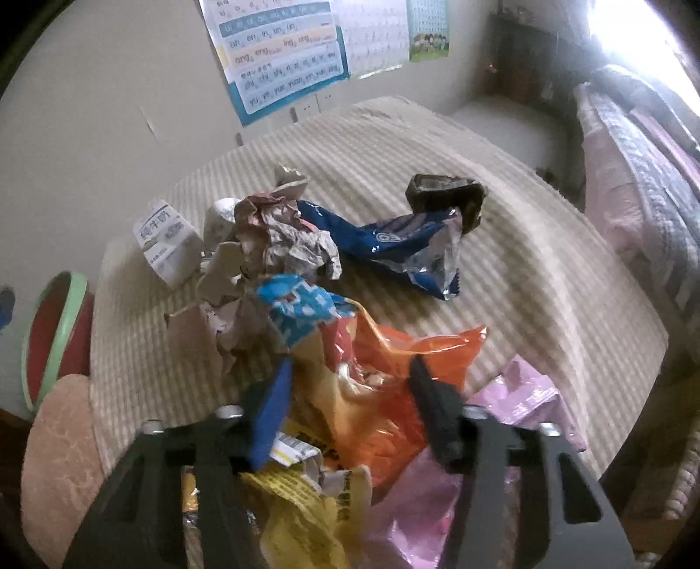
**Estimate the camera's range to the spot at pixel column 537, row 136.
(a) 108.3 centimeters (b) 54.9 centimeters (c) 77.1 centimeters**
a

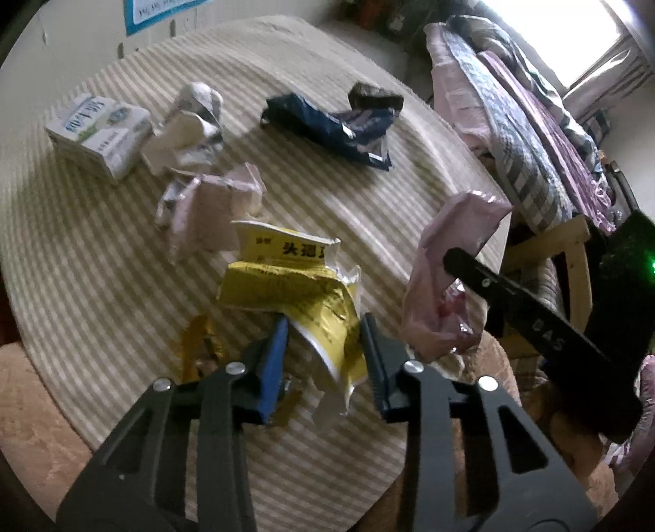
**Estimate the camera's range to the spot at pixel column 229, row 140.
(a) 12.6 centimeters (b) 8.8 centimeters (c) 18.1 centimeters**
c

